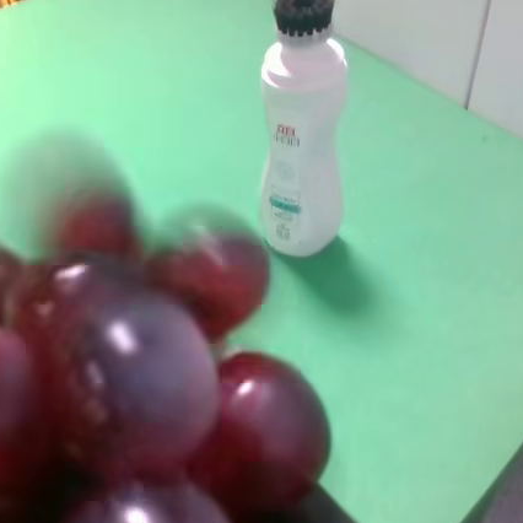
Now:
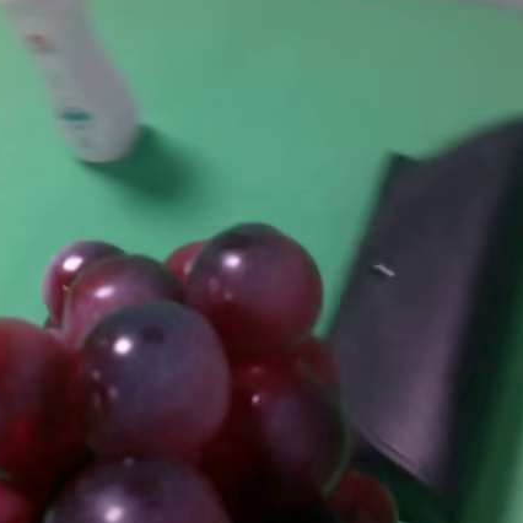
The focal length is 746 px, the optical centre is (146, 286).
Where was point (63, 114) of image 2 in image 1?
[269, 199]
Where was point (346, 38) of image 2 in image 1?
out of view
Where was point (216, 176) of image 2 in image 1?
[392, 308]
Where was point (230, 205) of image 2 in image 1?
[398, 341]
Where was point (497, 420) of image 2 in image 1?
out of view
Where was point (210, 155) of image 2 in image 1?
[391, 286]
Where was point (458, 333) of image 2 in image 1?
out of view
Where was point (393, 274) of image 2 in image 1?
out of view
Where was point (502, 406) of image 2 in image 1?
out of view
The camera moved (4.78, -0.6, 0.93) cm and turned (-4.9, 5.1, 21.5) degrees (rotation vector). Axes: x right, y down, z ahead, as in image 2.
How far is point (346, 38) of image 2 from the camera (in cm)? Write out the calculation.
Match in image 1: out of view, so can't triangulate
Estimated depth ≈ 43.5 cm
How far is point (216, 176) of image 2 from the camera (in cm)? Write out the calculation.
Match in image 1: (392, 308)
Lens distortion: small
Without the rotation = (392, 308) rotated by (4.9, -5.1, -21.5) degrees = (302, 168)
Shift in x = 302 - 216 = 86 px
Pixels from centre = 302 - 146 = 156 px
Depth = (focal length · move right - pixels from centre · move ahead) / shift = (746 · 4.78 - 156 · 0.93) / 86 = (3565.88 - 145.08) / 86 = 3420.8 / 86 = 39.8 cm
